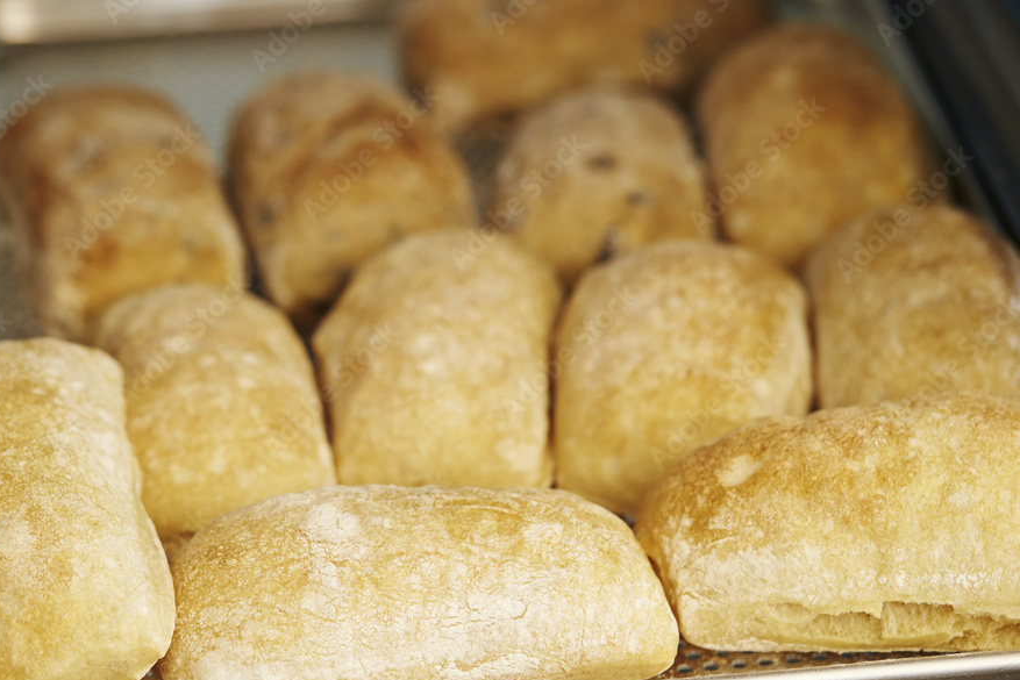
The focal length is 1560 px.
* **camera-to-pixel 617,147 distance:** 589 millimetres
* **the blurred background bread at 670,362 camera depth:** 495 millimetres
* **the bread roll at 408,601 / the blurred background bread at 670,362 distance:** 129 millimetres
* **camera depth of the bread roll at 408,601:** 419 millimetres
